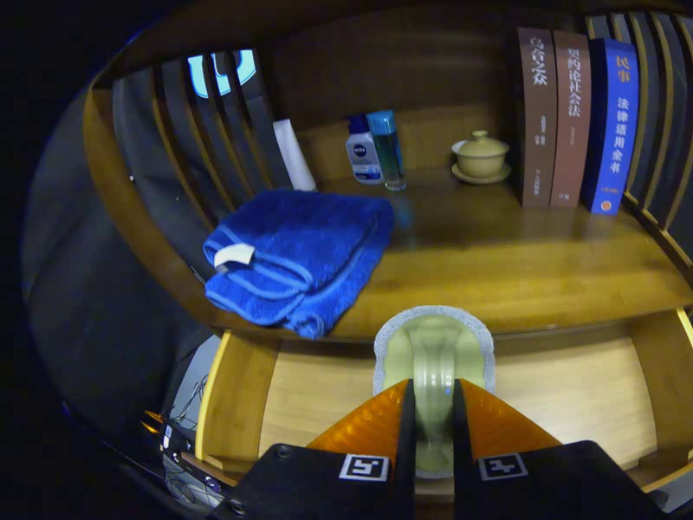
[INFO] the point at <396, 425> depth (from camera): 8.9 centimeters
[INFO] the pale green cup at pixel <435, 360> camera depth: 12.7 centimeters
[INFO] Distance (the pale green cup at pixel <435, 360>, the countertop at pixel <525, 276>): 15.3 centimeters
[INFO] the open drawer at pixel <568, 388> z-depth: 20.3 centimeters
